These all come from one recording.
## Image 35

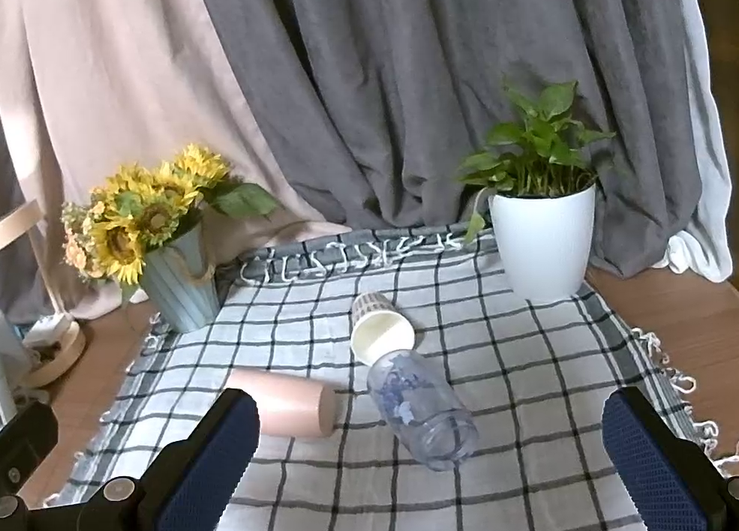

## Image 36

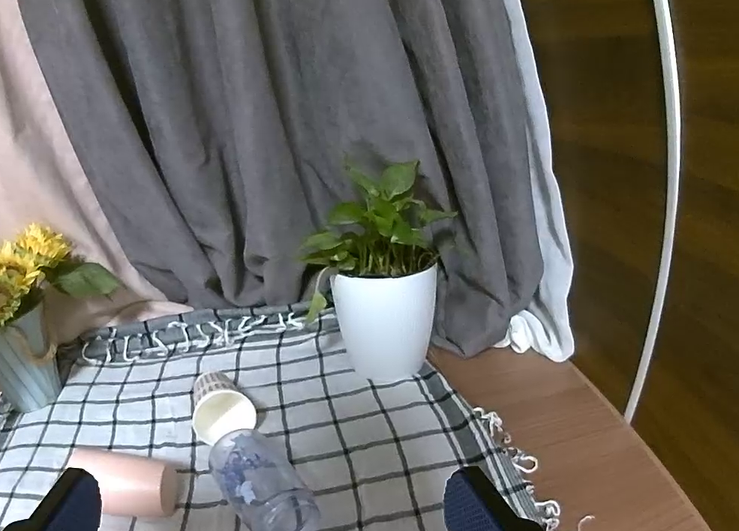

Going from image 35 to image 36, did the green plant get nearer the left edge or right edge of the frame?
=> left edge
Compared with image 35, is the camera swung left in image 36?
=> no
